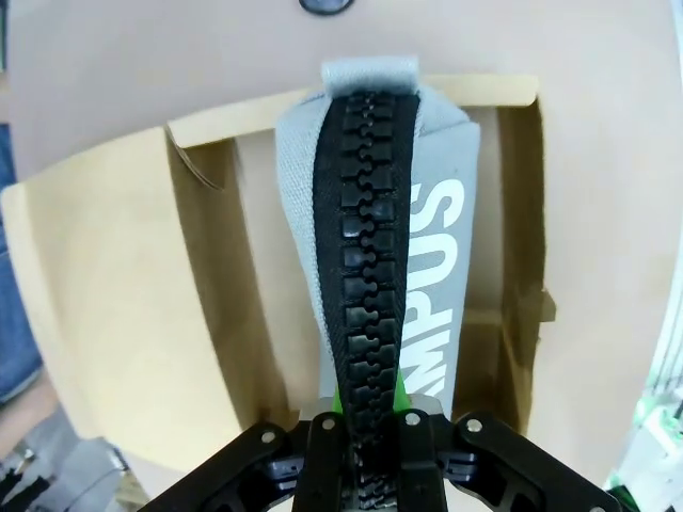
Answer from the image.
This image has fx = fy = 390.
At what distance from the camera does the pouch at <432, 245> appear? 14.3 centimeters.
At what distance from the camera does point <406, 431> appear? 9.7 centimeters.
At what distance from the camera does point <466, 428> appear? 9.8 centimeters.
